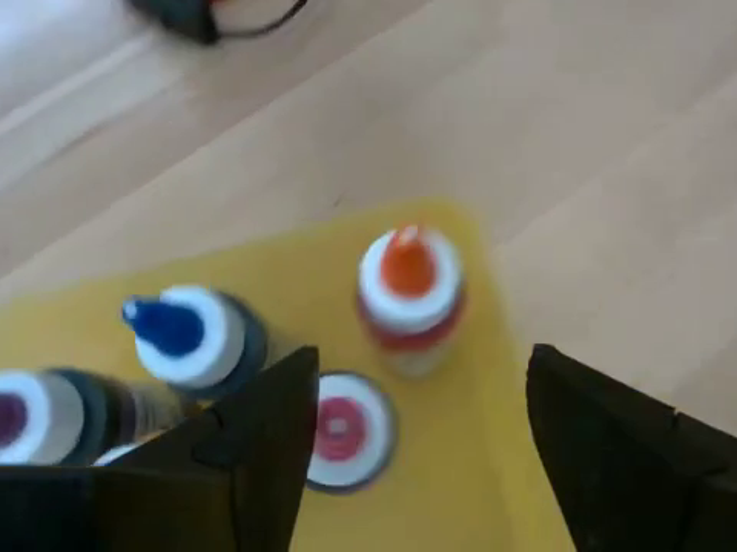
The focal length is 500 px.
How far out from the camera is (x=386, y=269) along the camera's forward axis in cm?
13.4

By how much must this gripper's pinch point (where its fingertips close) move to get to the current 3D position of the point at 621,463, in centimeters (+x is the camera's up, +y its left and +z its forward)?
(-0.3, -2.3, -4.8)

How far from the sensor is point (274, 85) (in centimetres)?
28.0

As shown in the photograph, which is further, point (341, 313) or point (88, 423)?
point (341, 313)

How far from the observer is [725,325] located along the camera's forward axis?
0.727 ft

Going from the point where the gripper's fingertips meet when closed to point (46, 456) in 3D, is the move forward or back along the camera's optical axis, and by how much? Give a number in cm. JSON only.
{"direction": "forward", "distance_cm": 2.4}

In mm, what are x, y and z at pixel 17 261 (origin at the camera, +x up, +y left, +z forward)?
(8, 184, 255)

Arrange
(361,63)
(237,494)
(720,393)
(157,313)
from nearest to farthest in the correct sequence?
(237,494), (157,313), (720,393), (361,63)

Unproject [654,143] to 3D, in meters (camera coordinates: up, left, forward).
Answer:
(0.067, -0.145, 0.253)

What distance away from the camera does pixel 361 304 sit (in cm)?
14.7

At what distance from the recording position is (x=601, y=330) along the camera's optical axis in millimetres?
225

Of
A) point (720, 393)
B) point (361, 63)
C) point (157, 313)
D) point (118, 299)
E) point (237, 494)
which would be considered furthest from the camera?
point (361, 63)

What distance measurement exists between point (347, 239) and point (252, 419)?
18.2cm

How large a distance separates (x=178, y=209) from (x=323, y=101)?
9.7 cm

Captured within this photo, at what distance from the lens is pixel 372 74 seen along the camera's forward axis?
27.8cm

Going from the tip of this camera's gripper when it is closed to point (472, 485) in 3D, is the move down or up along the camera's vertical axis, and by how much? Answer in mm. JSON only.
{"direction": "down", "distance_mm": 68}

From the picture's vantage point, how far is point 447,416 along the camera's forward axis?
0.712 feet

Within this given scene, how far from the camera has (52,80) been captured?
0.292 m

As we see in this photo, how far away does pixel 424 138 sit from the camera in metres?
0.263

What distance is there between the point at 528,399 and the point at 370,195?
0.600 feet

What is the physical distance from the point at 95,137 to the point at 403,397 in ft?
0.728

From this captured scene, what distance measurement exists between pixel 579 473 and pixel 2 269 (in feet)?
0.952

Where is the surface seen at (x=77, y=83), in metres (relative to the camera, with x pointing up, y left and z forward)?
(0.114, 0.172, 0.290)

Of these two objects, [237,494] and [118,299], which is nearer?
[237,494]

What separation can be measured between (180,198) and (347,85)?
0.110 metres

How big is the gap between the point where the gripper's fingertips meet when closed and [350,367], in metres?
0.120

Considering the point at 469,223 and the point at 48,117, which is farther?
the point at 48,117
